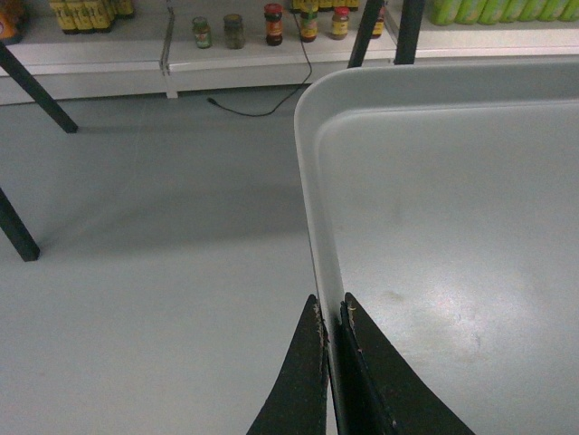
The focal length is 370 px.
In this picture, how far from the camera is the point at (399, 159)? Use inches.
Roughly 5.5 inches.
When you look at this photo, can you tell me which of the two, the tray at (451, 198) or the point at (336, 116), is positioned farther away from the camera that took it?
The point at (336, 116).
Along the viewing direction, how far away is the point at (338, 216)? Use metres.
Roughly 0.126 metres.
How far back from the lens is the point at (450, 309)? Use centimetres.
Roughly 10.6 centimetres.
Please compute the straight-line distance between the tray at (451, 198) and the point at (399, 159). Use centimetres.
Roughly 2.5 centimetres.
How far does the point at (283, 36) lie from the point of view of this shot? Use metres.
Roughly 1.457 metres.
